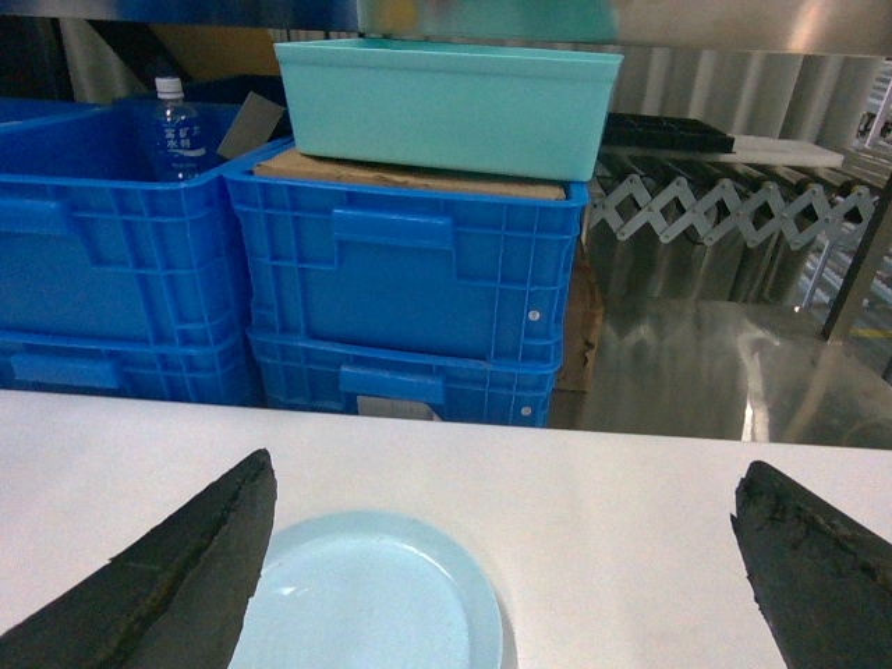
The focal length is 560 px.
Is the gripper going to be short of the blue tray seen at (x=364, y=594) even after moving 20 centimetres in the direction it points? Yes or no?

no

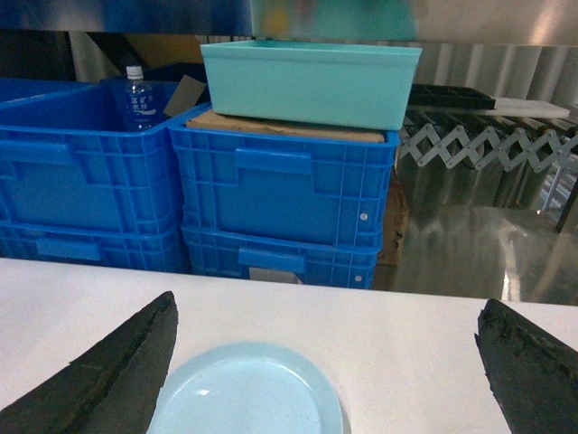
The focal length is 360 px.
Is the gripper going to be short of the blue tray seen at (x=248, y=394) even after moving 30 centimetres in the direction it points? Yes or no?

no

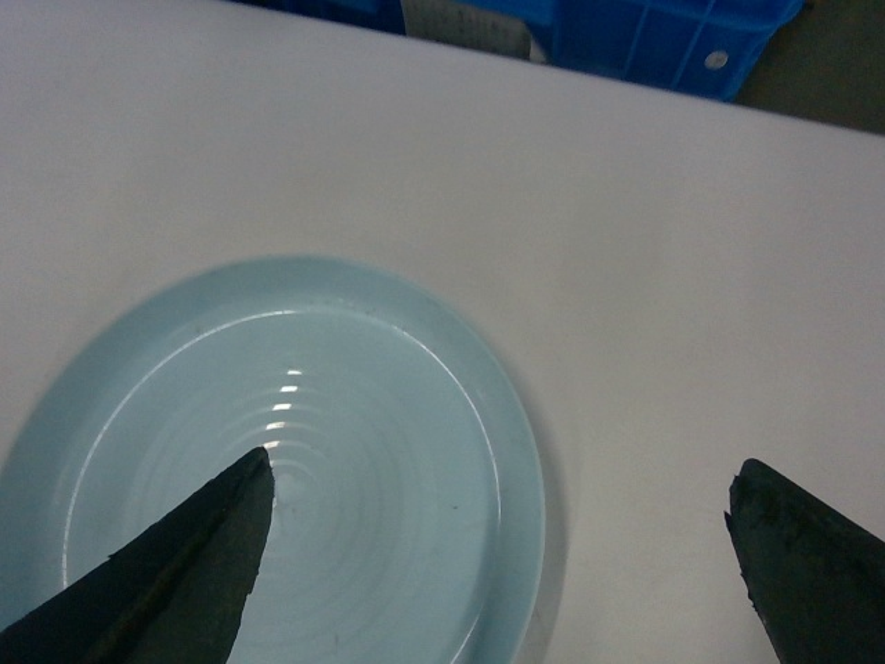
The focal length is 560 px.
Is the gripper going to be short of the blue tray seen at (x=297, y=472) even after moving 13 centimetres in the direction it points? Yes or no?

no

